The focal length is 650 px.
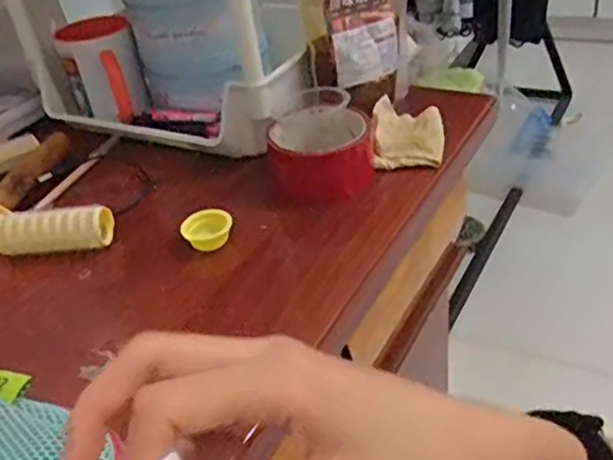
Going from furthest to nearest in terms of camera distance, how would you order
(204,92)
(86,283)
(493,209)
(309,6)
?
(493,209)
(204,92)
(309,6)
(86,283)

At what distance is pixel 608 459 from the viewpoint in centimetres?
27.9

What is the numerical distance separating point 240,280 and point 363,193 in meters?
0.13

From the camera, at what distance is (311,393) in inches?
8.18

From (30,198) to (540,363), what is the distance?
3.694ft

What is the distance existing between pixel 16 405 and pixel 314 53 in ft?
1.23

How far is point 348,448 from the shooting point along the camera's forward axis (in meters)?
0.20

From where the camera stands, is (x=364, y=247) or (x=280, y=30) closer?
(x=364, y=247)

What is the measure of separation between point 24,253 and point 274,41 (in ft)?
1.08

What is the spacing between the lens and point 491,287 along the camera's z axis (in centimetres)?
199.1

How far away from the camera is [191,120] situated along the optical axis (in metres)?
0.63

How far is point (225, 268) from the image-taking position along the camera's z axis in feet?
1.60

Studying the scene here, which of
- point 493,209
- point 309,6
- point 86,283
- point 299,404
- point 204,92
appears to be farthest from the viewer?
point 493,209

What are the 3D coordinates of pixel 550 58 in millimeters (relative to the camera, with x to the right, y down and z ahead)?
(799, -560, 2127)

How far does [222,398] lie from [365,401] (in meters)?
0.05

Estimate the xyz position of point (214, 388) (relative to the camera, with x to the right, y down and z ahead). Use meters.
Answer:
(-0.028, 0.049, 0.201)

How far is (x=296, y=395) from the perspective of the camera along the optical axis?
205mm

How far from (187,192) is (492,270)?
157.3cm

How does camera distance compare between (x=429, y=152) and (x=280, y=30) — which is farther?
(x=280, y=30)

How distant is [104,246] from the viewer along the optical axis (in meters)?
0.50

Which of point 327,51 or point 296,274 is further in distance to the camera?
point 327,51

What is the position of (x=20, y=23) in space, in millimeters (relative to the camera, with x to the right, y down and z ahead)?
(-284, -205, 644)

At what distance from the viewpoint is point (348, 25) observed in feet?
1.90
